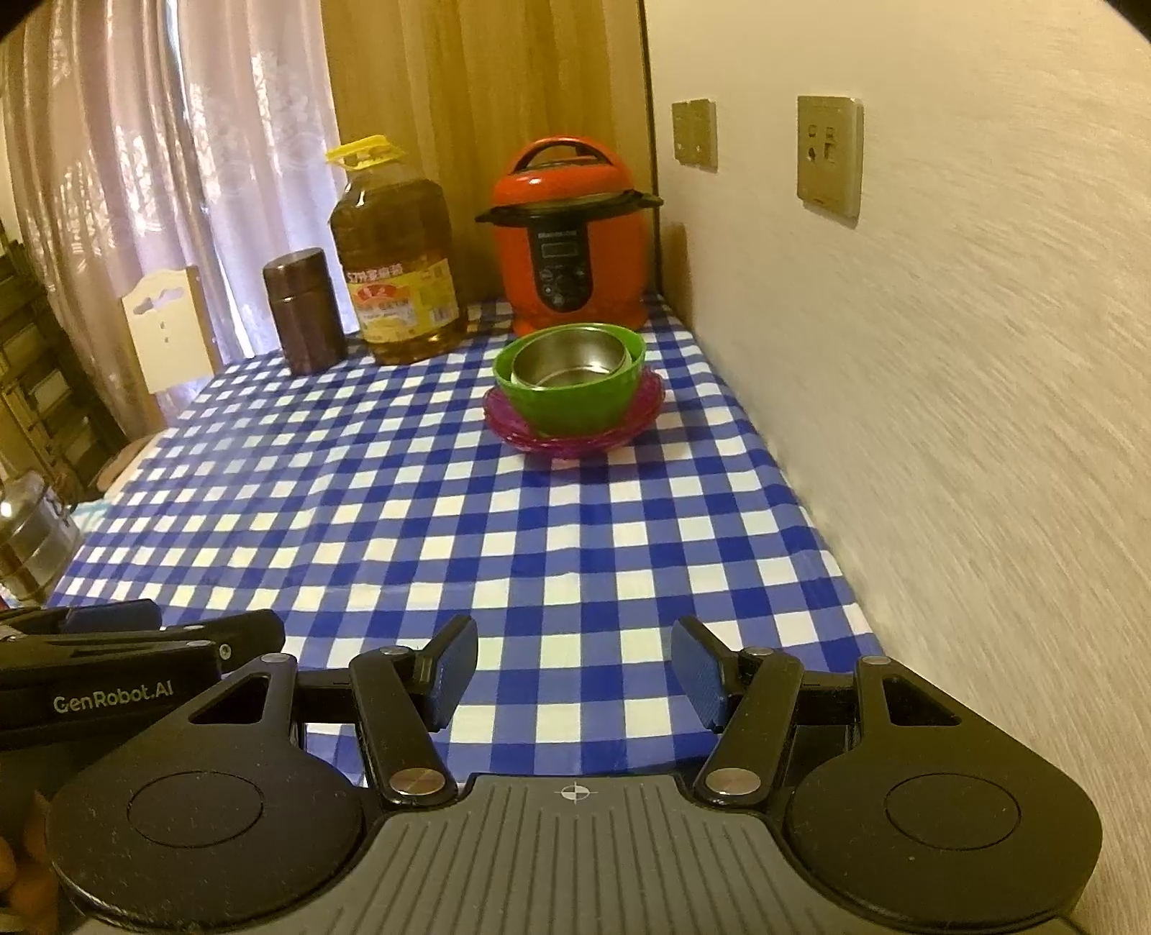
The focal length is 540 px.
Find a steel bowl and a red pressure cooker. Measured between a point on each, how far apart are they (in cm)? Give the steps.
Steel bowl: pixel (577, 355), depth: about 55.2 cm
Red pressure cooker: pixel (565, 216), depth: about 61.1 cm
Difference across the image: about 20.5 cm
Depth difference = 61.1 - 55.2 = 5.9 cm
Total distance = sqrt(difference across the image^2 + depth difference^2) = sqrt(20.5^2 + 5.9^2) = 21.3 cm
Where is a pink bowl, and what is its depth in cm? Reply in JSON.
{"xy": [645, 407], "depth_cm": 50.0}
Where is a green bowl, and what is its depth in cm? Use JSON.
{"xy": [589, 407], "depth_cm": 47.1}
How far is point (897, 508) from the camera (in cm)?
30.5
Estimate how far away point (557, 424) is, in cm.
48.8
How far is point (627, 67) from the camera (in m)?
0.654
